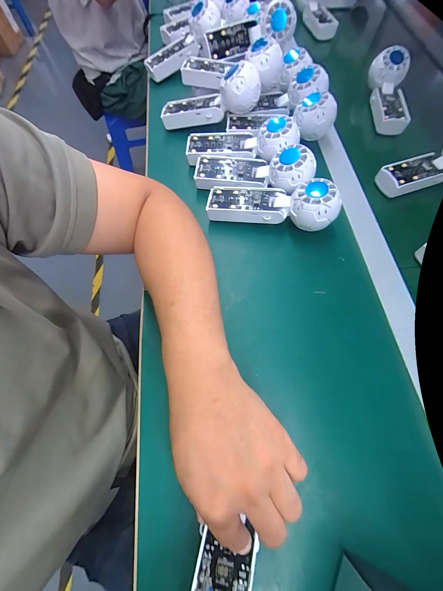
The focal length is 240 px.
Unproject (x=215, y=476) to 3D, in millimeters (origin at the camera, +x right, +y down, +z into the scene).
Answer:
(-4, 117, 155)

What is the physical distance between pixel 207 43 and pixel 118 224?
0.451m

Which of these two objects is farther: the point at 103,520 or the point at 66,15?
the point at 66,15

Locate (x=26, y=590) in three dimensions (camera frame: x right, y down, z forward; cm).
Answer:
(-16.2, 24.4, 19.9)

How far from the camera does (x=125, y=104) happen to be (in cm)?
91.3

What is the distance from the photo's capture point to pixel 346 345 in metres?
0.282

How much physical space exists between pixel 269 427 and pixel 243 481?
0.128ft

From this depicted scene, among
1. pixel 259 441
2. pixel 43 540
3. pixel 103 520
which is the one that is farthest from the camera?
pixel 103 520

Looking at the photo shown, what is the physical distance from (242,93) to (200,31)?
0.218 m

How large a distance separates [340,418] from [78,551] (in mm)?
426

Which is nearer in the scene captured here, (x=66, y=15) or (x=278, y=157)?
(x=278, y=157)

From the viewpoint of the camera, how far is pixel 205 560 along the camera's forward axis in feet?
0.630

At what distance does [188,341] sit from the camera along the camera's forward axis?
0.191m

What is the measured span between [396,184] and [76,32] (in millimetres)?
991

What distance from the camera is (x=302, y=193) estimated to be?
0.982 feet

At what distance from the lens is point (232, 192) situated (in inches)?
13.43

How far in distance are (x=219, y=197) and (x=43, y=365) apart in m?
0.284

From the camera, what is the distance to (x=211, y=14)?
1.432ft

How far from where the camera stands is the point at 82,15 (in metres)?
0.659

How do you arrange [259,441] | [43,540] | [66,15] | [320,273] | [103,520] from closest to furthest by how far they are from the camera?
[259,441]
[43,540]
[320,273]
[103,520]
[66,15]

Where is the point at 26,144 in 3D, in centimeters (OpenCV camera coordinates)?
(-14.9, -11.6, 18.4)

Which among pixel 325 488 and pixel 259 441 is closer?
pixel 259 441

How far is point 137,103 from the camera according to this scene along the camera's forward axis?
881 mm
